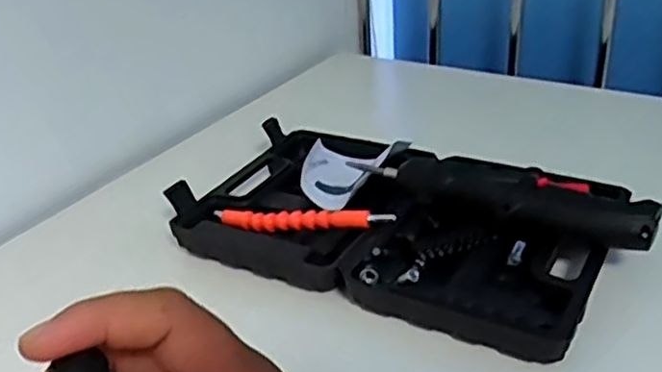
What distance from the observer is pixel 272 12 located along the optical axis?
49.20 inches

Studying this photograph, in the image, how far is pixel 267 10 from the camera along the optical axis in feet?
4.12

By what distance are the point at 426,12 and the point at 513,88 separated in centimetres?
19.1

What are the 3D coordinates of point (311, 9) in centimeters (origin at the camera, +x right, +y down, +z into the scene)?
(-3.4, -30.3, 119.6)

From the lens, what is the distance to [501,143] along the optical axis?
1.14 metres

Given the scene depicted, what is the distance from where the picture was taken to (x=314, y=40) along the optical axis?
1.22 m

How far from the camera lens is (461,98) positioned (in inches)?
43.09

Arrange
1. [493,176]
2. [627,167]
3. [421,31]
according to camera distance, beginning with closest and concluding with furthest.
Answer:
[493,176] < [627,167] < [421,31]

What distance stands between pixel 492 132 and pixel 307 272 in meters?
0.66

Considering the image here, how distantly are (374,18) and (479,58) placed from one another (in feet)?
0.64

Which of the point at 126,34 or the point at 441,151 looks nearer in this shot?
the point at 441,151

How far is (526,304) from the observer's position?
513 mm

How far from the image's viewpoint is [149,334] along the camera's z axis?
0.19 meters

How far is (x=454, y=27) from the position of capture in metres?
1.22

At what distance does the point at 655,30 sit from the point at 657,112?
0.592ft

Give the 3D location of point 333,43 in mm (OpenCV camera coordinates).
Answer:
(4, -243, 1193)

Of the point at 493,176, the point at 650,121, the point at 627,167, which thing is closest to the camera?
the point at 493,176

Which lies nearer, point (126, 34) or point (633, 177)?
point (633, 177)

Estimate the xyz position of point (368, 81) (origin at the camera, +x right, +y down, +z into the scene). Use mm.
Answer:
(63, -180, 1198)

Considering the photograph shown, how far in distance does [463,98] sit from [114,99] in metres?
0.74

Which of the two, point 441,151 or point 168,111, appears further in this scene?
point 168,111

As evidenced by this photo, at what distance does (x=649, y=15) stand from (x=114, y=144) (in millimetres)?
1046

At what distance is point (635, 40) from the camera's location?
3.368ft
